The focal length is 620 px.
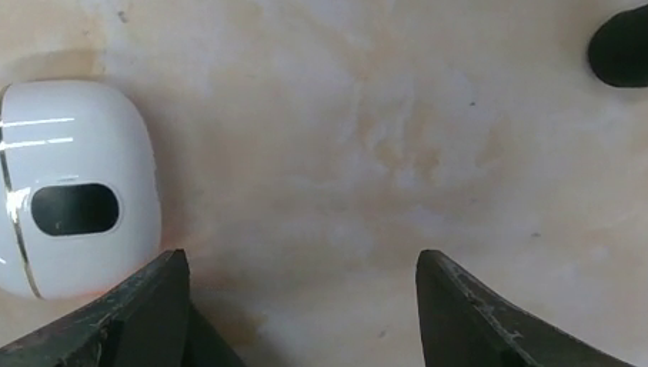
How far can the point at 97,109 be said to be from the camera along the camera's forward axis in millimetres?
139

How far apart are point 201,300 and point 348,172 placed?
0.185 feet

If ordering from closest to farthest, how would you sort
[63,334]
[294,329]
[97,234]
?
[63,334]
[97,234]
[294,329]

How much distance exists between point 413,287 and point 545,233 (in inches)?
1.68

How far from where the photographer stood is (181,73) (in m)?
0.155

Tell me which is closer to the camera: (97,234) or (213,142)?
(97,234)

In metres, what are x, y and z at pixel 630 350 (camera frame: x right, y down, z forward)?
(0.101, 0.055, 0.204)

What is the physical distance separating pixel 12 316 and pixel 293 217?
0.084 meters

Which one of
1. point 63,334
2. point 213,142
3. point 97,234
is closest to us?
point 63,334

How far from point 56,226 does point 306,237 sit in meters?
0.066

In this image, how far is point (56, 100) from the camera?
137 mm

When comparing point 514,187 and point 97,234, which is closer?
point 97,234

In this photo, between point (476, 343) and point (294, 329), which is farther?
point (294, 329)

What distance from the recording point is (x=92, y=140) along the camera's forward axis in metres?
0.137

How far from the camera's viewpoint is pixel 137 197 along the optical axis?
14.3 cm

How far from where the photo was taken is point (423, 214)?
177 mm

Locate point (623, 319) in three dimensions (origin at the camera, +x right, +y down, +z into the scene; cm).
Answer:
(9.6, 4.4, 19.9)

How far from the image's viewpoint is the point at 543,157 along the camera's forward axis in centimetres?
17.5

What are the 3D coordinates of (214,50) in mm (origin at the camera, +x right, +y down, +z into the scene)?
(-27, -33, 154)

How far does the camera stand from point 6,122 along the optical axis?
13.4 cm

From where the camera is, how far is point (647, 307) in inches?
7.82

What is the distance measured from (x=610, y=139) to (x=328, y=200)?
0.269 feet

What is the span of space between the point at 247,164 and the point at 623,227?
0.114 m
